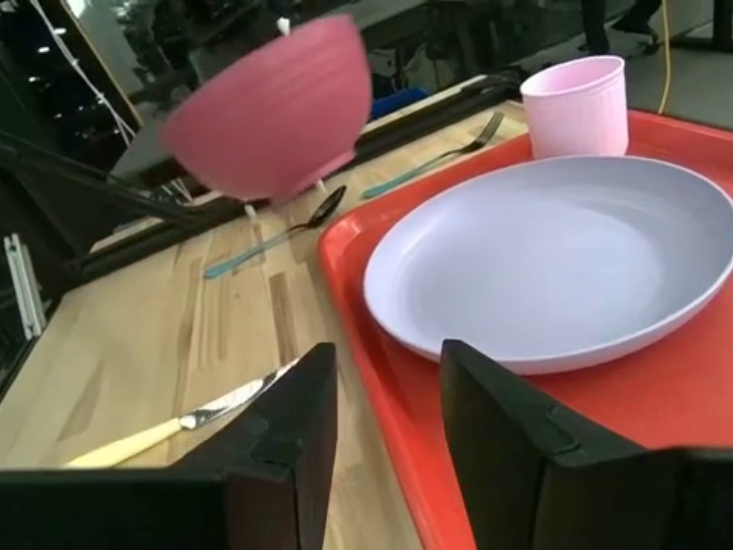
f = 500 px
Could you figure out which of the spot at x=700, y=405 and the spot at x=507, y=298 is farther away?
The spot at x=507, y=298
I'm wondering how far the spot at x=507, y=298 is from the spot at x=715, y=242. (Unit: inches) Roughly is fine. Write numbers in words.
Five inches
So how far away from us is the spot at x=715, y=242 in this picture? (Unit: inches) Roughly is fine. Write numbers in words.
Thirteen inches
